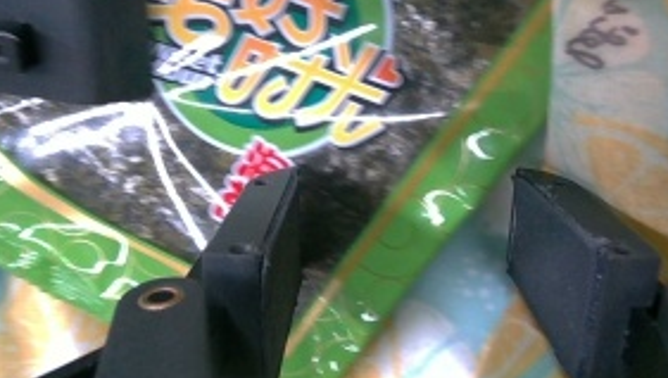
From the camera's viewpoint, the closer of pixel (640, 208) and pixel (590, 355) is pixel (590, 355).
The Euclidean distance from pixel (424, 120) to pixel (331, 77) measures two centimetres.
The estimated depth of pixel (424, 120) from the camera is twelve centimetres.
